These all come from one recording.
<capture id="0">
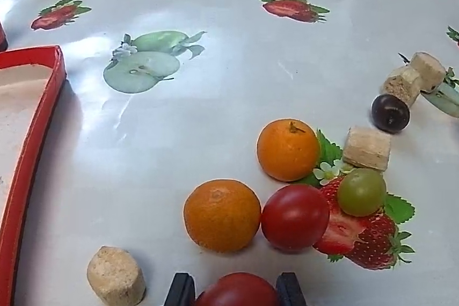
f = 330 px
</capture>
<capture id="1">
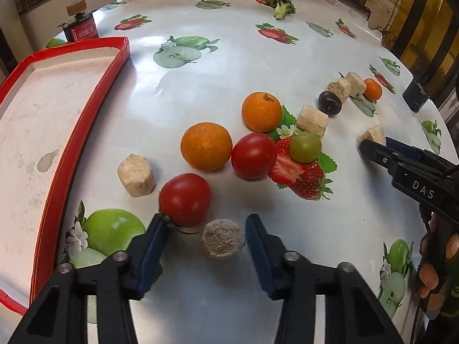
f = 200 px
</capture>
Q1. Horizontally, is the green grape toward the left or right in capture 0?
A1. right

